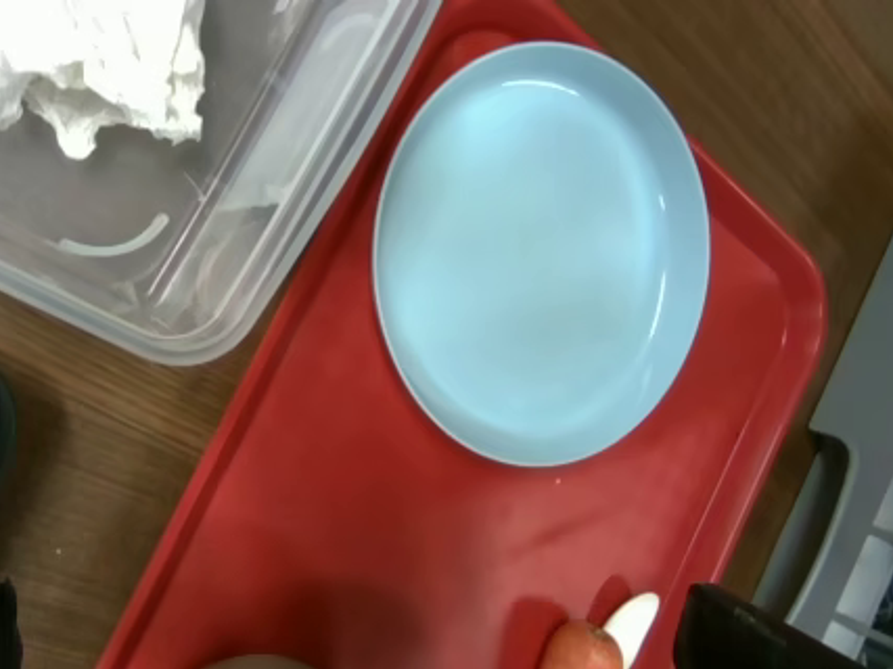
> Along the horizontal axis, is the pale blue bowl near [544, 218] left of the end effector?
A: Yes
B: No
B: No
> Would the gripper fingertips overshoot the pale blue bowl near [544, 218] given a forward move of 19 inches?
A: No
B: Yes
B: Yes
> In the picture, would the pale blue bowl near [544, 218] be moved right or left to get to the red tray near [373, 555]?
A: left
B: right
A: left
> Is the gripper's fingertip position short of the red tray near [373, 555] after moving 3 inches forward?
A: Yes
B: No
A: Yes
